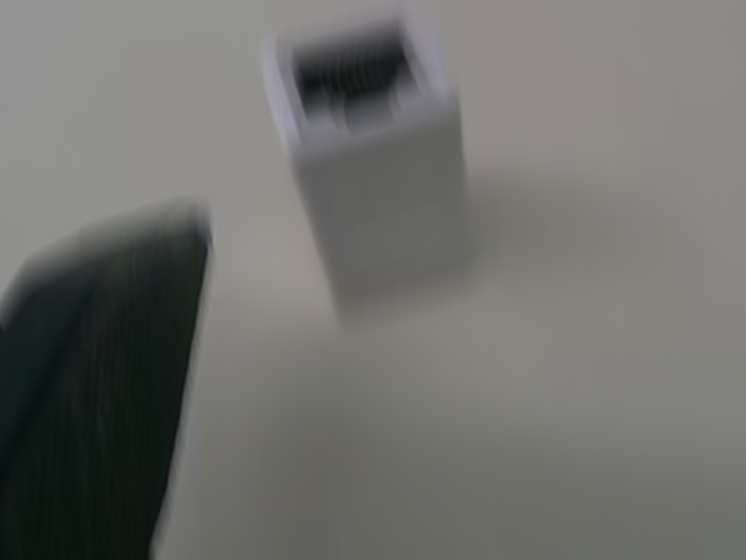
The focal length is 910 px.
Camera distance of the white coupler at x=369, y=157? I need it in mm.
101
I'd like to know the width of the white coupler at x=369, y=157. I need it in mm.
19
